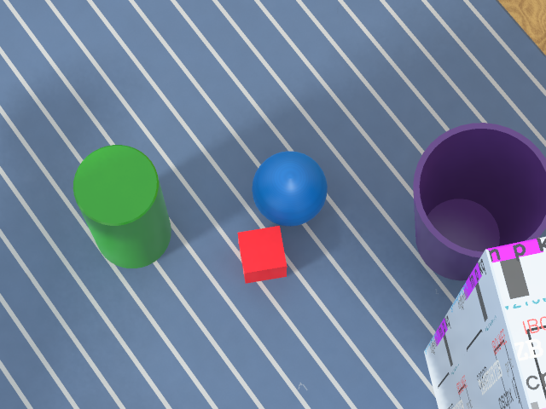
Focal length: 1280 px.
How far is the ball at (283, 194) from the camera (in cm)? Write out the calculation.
Physical size ≈ 3.9 cm
Endpoints: (263, 215), (316, 162)
Size in pixels = √((316 - 263)² + (215 - 162)²) = 75 px
Depth = focal length · physical size / size in pixels = 1280 · 3.9 / 75 = 66.6 cm
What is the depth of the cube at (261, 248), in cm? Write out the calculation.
Physical size ≈ 2.8 cm
Endpoints: (258, 229), (266, 279)
Size in pixels = √((266 - 258)² + (279 - 229)²) = 51 px
Depth = focal length · physical size / size in pixels = 1280 · 2.8 / 51 = 70.3 cm
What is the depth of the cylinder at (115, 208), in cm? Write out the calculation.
Physical size ≈ 3.9 cm
Endpoints: (85, 219), (162, 193)
Size in pixels = √((162 - 85)² + (219 - 193)²) = 81 px
Depth = focal length · physical size / size in pixels = 1280 · 3.9 / 81 = 61.6 cm
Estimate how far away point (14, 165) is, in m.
0.700
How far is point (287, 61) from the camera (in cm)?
71.8
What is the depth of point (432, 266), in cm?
67.2
